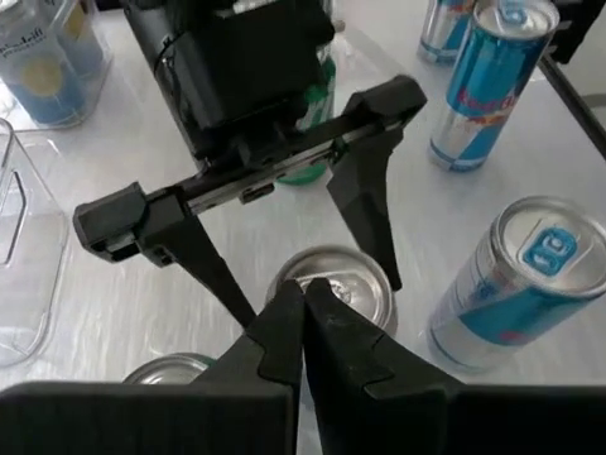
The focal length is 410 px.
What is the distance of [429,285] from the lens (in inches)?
12.70

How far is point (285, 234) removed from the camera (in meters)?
0.35

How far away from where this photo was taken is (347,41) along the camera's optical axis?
48.9cm

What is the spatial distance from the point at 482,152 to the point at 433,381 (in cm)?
34.1

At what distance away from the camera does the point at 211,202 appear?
0.623 feet

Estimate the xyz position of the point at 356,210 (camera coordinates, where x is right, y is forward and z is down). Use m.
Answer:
(0.026, 0.209, -0.009)

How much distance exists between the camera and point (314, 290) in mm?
100

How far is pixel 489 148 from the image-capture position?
0.36 metres

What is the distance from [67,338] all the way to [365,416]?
1.032ft

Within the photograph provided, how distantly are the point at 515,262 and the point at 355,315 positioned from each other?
126mm

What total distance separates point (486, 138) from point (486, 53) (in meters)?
0.08

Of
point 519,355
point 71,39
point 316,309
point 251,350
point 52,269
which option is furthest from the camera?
point 71,39

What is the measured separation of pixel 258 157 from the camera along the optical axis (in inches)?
7.32

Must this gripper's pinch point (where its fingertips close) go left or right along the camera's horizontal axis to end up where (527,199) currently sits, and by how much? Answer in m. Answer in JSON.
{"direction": "right", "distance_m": 0.103}

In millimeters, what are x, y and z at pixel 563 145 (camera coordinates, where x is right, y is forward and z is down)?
(238, 395, -75)

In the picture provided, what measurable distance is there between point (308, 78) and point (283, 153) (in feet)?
0.17

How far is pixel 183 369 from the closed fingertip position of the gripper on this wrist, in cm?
9.3

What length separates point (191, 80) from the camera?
0.14 metres

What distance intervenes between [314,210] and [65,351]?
23.0 centimetres

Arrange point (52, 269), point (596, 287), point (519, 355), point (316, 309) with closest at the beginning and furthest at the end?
point (316, 309) < point (596, 287) < point (519, 355) < point (52, 269)

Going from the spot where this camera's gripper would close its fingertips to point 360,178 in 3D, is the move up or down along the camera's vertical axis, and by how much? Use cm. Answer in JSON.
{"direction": "up", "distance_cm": 4.3}

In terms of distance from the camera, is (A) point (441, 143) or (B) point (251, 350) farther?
(A) point (441, 143)

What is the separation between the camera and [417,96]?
201mm

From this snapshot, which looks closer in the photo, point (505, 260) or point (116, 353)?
point (505, 260)

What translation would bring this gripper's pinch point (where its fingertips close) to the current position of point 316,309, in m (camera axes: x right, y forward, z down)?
(0.002, -0.022, -0.003)

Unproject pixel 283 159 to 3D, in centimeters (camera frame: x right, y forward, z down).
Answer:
(-1.0, 19.6, -3.2)
